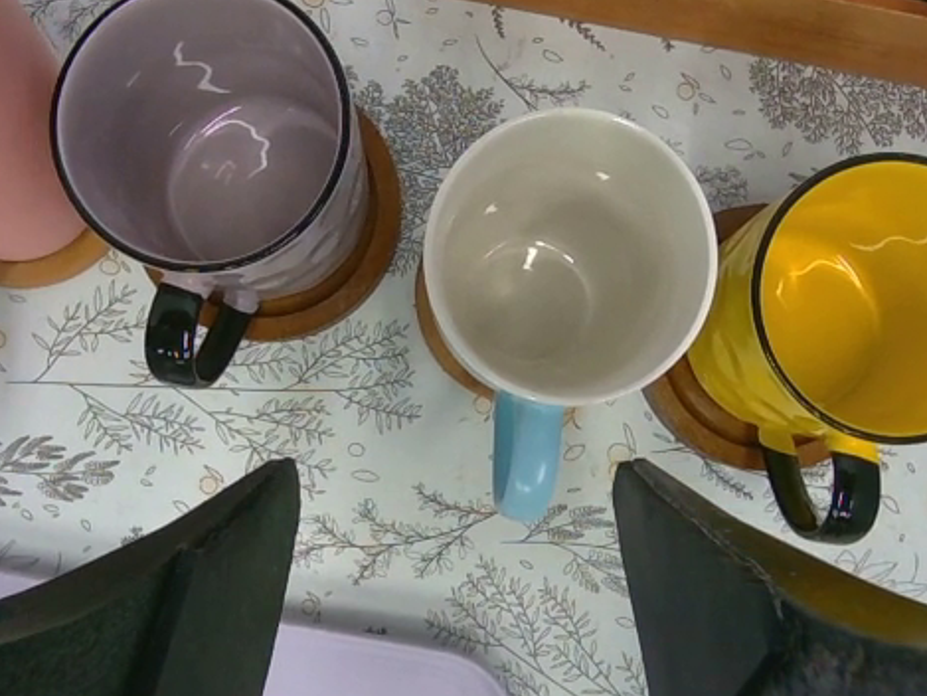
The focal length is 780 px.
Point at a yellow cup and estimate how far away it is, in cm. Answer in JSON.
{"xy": [876, 309], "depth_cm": 30.7}
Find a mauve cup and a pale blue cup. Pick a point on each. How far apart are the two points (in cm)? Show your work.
Mauve cup: at (208, 155), depth ~ 30.4 cm
Pale blue cup: at (568, 254), depth ~ 31.2 cm
Offset across the image ~ 14.8 cm
Depth offset = 31.2 - 30.4 = 0.8 cm
Total distance = sqrt(offset across the image**2 + depth offset**2) = sqrt(14.8**2 + 0.8**2) = 14.8 cm
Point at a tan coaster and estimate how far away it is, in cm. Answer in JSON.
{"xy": [678, 398], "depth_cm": 31.2}
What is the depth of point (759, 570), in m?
0.089
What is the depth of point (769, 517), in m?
0.321
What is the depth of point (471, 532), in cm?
31.8
